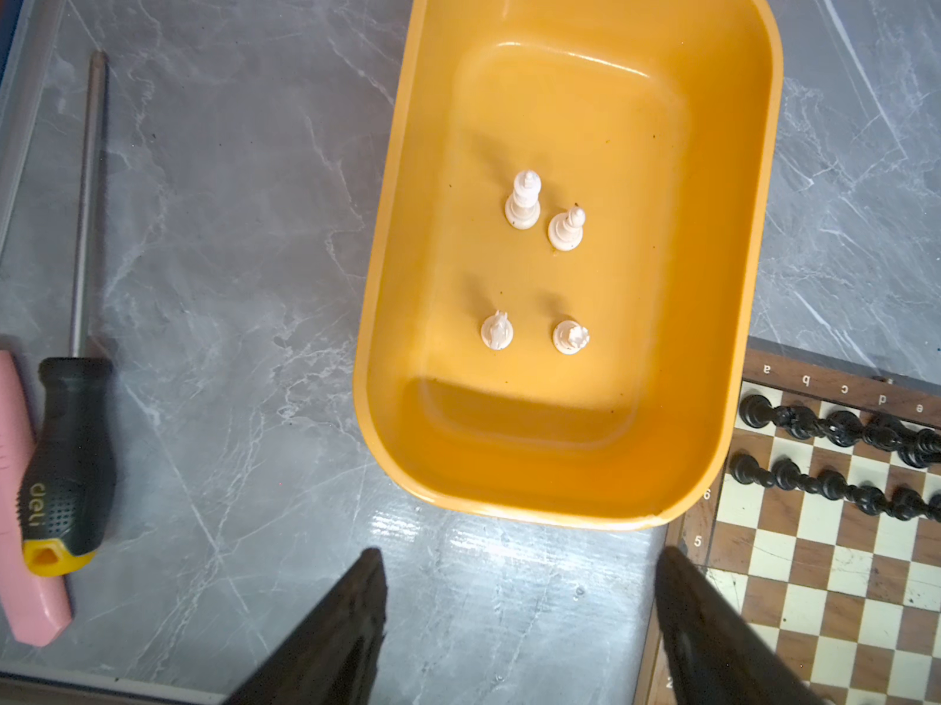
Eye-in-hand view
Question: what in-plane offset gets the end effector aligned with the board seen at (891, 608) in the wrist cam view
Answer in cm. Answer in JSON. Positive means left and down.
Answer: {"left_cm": -22.3, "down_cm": 15.1}

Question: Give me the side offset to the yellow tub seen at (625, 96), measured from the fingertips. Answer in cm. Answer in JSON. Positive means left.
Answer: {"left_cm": -6.5}

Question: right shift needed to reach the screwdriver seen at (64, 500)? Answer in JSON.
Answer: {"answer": false}

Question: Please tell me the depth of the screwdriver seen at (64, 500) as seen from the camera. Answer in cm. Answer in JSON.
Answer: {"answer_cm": 18.6}

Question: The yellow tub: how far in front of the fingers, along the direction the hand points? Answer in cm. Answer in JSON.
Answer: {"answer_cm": 21.3}

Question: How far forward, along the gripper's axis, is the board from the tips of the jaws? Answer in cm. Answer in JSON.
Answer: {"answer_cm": 8.2}

